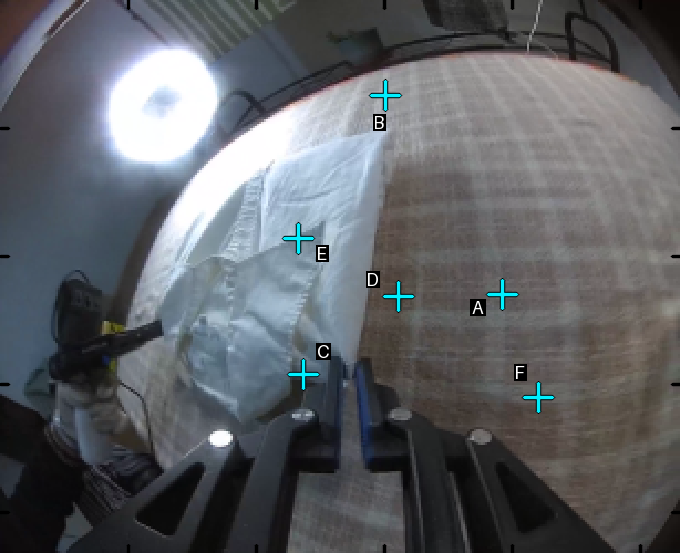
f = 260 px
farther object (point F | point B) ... point B
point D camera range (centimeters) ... 16.2
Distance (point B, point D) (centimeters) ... 28.9
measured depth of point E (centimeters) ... 16.9
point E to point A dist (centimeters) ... 13.3
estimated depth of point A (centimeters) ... 13.2
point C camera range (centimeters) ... 13.9
